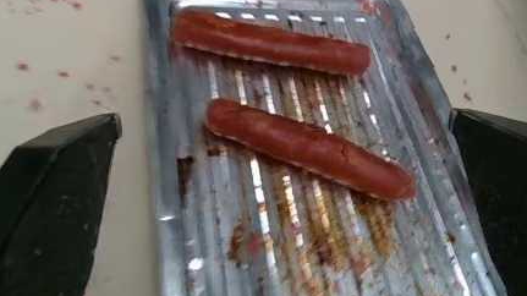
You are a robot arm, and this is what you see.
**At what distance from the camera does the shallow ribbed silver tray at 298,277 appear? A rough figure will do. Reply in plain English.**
The z-distance from the camera to the shallow ribbed silver tray at 298,277 is 7 inches.

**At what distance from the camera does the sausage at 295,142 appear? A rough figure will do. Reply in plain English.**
The z-distance from the camera to the sausage at 295,142 is 7 inches.

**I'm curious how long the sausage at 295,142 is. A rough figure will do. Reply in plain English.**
The overall length of the sausage at 295,142 works out to 3 inches.

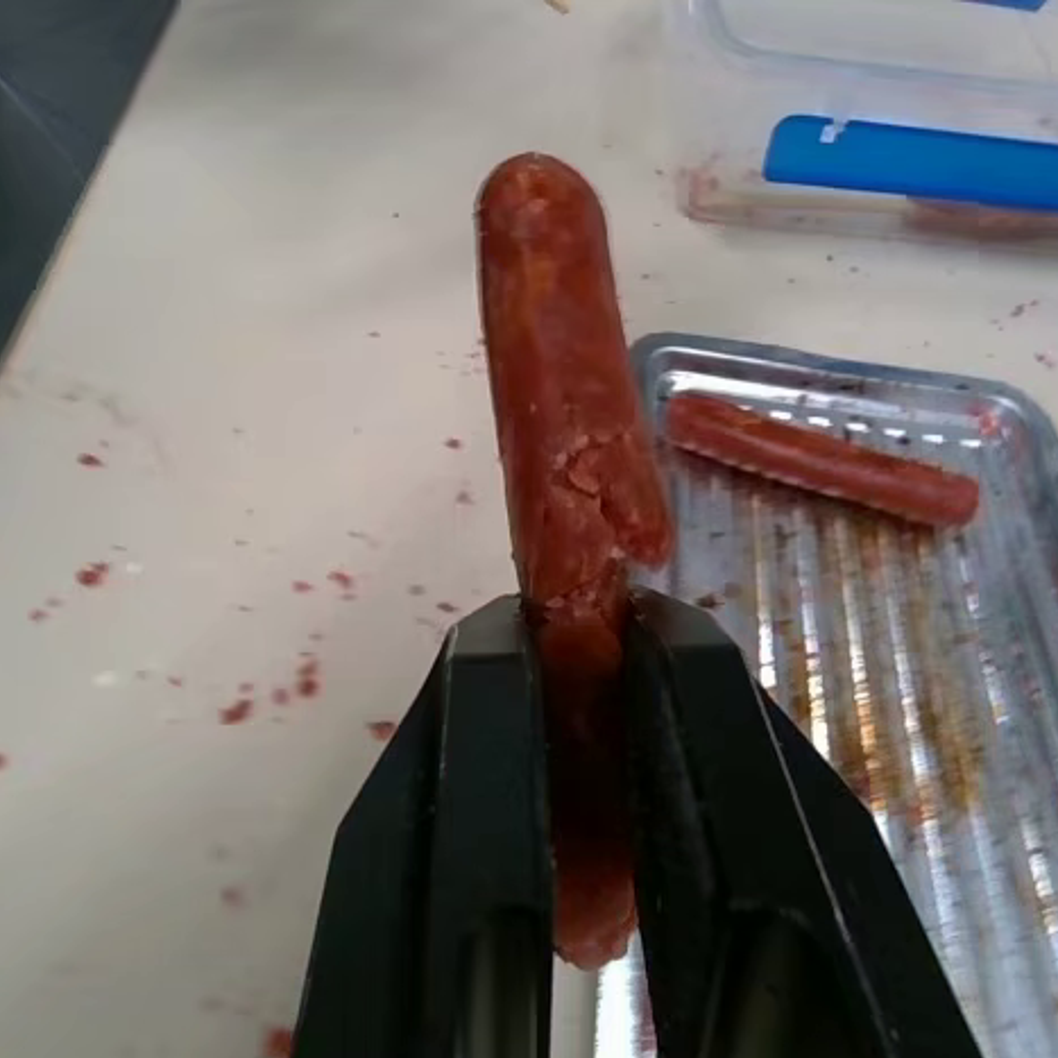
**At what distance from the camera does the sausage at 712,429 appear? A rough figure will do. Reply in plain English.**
The z-distance from the camera to the sausage at 712,429 is 10 inches.

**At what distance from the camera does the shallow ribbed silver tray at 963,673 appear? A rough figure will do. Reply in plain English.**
The z-distance from the camera to the shallow ribbed silver tray at 963,673 is 9 inches.

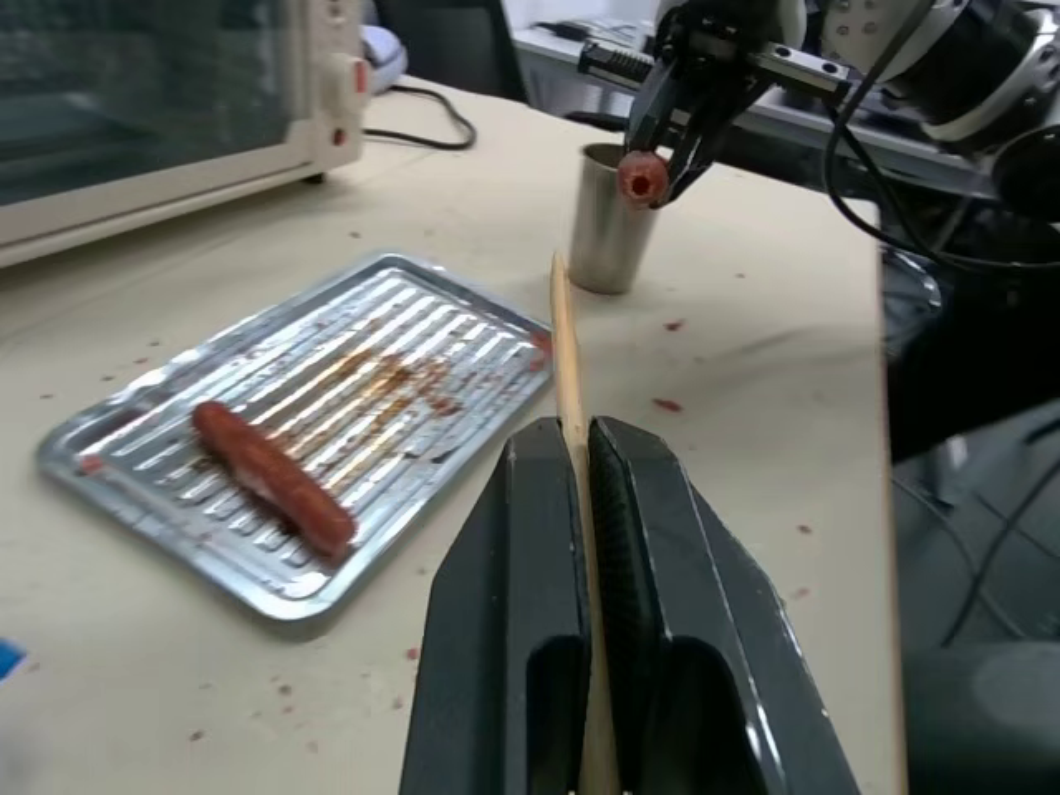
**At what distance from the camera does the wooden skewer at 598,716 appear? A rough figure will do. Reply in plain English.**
The z-distance from the camera to the wooden skewer at 598,716 is 3 inches.

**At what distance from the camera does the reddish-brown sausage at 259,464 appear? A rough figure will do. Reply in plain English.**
The z-distance from the camera to the reddish-brown sausage at 259,464 is 10 inches.

